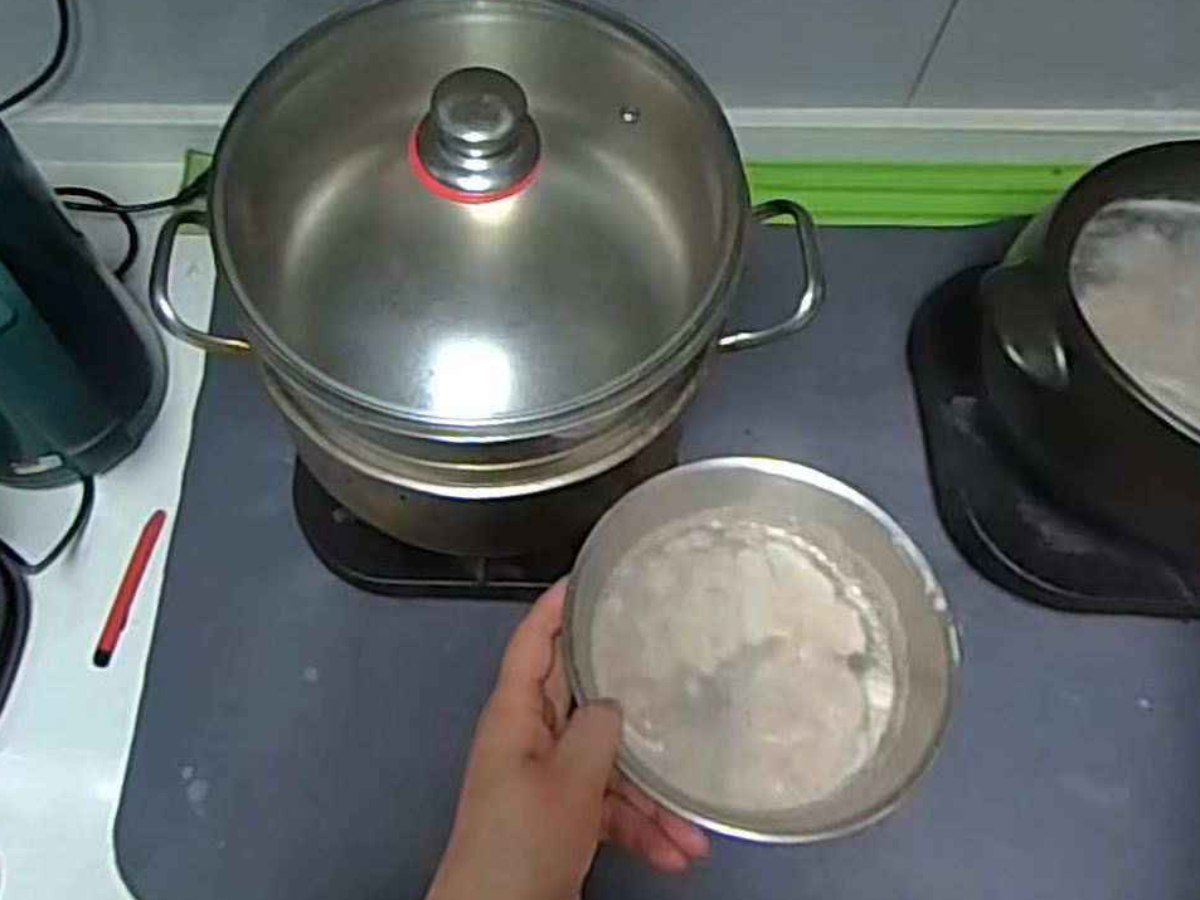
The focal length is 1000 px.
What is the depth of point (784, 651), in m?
0.438
